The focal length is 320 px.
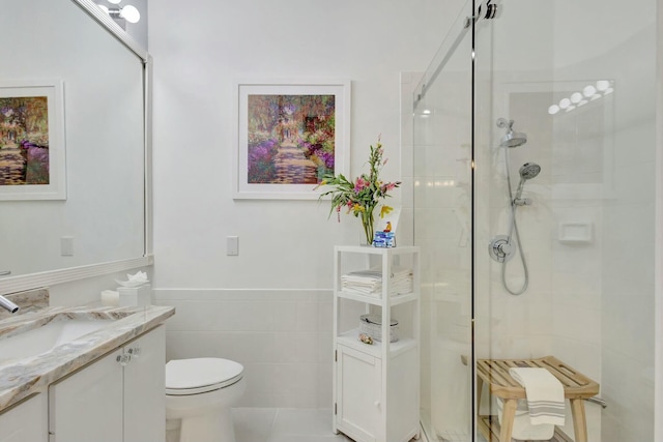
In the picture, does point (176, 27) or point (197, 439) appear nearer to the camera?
point (197, 439)

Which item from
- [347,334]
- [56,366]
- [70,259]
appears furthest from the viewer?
[347,334]

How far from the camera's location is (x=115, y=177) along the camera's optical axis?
67.4 inches

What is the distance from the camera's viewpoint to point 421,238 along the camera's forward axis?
1849 mm

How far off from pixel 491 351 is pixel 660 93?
0.92m

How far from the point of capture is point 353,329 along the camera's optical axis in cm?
191

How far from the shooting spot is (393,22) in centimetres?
196

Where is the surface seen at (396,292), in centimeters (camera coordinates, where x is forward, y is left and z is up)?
(162, -32, -36)

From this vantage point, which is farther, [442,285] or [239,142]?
[239,142]

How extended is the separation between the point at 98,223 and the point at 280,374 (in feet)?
4.28

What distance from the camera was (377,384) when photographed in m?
1.53

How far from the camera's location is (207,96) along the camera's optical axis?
6.53ft

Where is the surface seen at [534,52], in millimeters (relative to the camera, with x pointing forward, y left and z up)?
(1046, -654, 545)

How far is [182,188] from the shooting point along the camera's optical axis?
201cm

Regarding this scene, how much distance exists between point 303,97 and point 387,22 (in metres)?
0.69

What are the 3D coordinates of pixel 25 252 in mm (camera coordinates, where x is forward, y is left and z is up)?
(1229, 1162, -118)

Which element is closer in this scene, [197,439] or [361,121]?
[197,439]

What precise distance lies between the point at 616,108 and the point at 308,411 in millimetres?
2017

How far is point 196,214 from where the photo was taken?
6.57ft

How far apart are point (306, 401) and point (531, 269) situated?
5.08 feet

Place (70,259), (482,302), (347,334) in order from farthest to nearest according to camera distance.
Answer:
(347,334), (70,259), (482,302)

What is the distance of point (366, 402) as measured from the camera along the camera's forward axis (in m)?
1.58

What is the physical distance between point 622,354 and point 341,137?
62.2 inches
